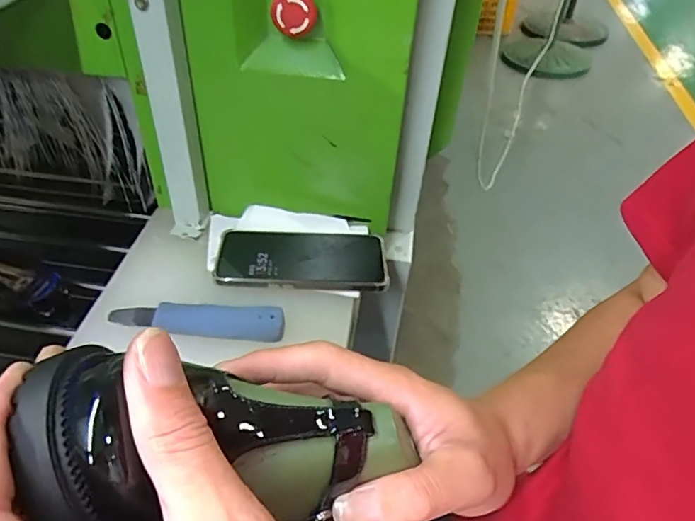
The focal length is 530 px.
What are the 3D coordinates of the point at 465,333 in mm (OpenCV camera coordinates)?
(309, 192, 1434)

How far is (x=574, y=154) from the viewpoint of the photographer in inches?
92.59

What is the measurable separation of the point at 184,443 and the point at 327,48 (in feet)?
1.299

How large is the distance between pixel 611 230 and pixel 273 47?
81.24 inches

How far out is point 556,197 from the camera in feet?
7.537

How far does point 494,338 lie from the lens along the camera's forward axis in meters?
1.437

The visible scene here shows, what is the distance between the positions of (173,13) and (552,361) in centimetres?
38.4

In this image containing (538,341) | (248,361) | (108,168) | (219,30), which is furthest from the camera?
(538,341)

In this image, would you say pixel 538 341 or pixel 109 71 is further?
pixel 538 341

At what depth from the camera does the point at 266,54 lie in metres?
0.473

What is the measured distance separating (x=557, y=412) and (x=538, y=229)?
2007 millimetres

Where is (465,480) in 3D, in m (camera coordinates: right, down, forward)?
(0.052, 0.098, 0.242)

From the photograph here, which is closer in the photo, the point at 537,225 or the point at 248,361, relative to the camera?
the point at 248,361

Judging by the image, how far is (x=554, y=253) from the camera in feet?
7.257

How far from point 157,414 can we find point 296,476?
0.082 m

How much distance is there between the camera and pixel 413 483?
0.231m

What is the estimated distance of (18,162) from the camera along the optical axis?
59.2 centimetres

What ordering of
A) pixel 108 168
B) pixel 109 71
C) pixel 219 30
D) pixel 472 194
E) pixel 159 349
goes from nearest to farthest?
pixel 159 349
pixel 219 30
pixel 109 71
pixel 108 168
pixel 472 194

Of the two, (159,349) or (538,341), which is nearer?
(159,349)

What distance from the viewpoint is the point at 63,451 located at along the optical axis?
0.501ft

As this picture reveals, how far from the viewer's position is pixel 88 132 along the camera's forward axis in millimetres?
558

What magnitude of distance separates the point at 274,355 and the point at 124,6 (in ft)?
1.258

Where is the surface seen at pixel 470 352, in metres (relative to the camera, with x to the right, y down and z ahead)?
(0.316, 0.237, 1.408)
